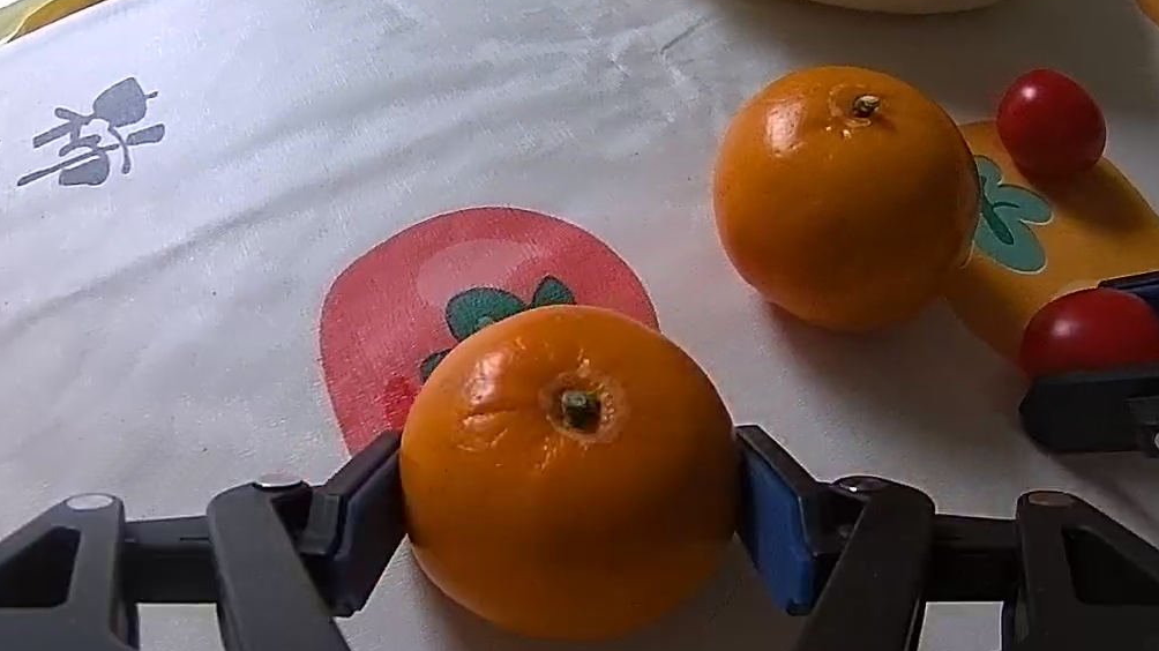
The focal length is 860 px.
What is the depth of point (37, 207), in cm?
22.8
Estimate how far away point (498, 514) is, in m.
0.119
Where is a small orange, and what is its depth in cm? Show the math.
Position in the image: (568, 469)
Edge pixels: (401, 473), (737, 473)
Size in the image = 737 − 401 = 336 px
True size ≈ 5.1 cm
Depth = focal length × true size / size in the image = 860 × 5.1 / 336 = 13.1 cm
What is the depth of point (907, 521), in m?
0.092
